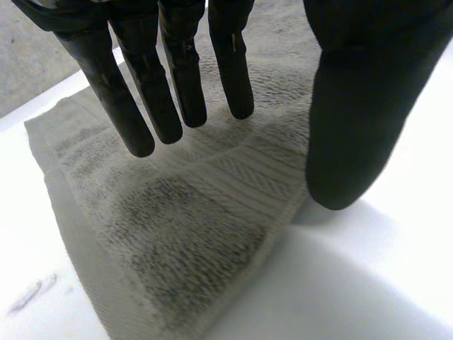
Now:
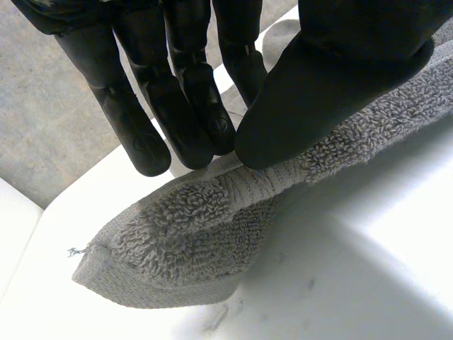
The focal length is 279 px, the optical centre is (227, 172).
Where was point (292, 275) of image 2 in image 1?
[107, 247]
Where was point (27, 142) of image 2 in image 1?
out of view
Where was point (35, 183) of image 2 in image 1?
out of view
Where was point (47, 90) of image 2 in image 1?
out of view
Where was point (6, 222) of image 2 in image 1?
out of view
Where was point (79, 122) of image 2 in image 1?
out of view
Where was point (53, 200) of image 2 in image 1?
out of view
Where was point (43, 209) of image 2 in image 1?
out of view
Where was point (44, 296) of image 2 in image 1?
out of view
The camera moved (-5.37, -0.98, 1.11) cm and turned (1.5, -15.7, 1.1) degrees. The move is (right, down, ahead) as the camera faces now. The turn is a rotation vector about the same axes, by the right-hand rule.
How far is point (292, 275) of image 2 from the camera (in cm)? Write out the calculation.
In image 1: (107, 247)
Lens distortion: small
With the camera's turn undone = (107, 247) rotated by (-1.5, 15.7, -1.1) degrees = (191, 251)
Parallax in x = 191 − 292 = -101 px
Pixels from centre = 191 − 227 = -36 px
Depth = (focal length × move right − pixels from centre × move ahead) / parallax = (279 × (-5.37) − (-36) × 1.11) / (-101) = (-1498.23 − (-39.96)) / (-101) = -1458.27 / (-101) = 14.4 cm
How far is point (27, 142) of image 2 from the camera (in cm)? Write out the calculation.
In image 1: out of view, so can't triangulate
Depth ≈ 57.7 cm
